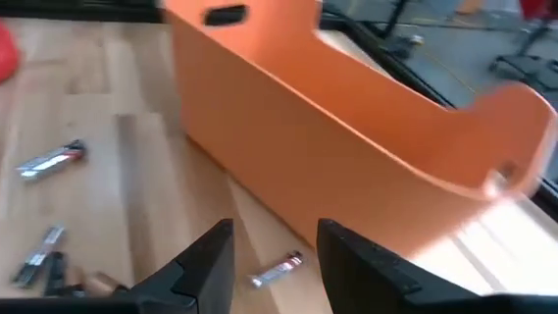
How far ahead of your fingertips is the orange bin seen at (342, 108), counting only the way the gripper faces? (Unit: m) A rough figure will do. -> 0.26 m
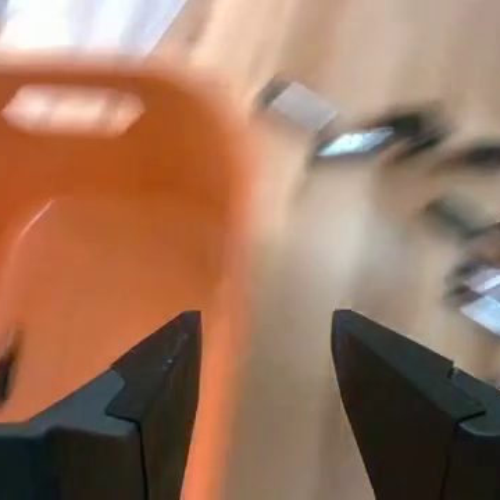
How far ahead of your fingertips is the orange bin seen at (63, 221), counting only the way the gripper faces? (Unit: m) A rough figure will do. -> 0.19 m
